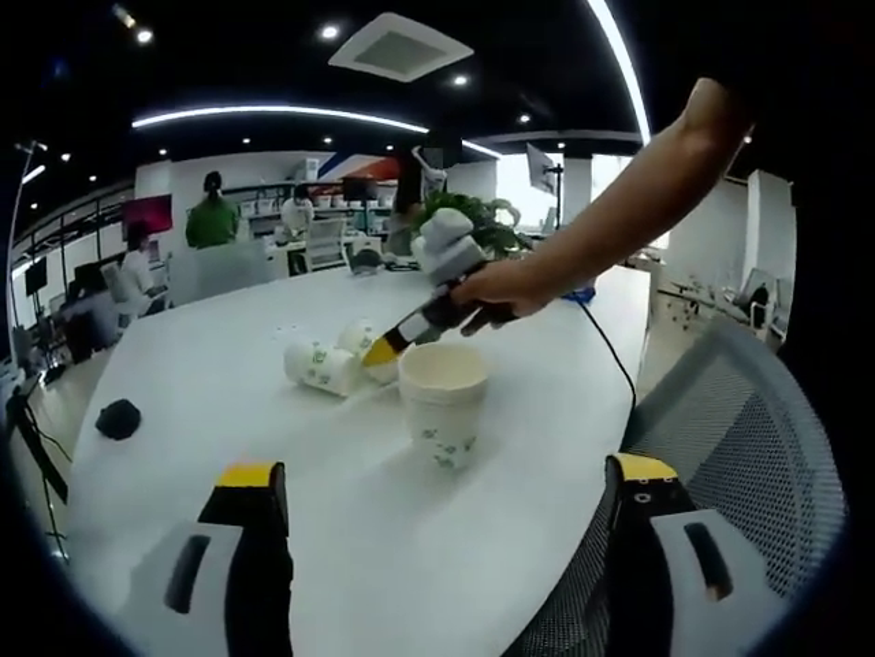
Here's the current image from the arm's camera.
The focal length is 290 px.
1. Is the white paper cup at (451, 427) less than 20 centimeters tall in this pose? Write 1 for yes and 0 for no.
1
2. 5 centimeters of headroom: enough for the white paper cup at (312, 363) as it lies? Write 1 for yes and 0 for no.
0
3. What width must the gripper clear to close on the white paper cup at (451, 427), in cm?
Somewhere near 5.7 centimeters.
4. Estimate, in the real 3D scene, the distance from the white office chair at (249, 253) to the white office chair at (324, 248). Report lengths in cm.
approx 202.4 centimeters
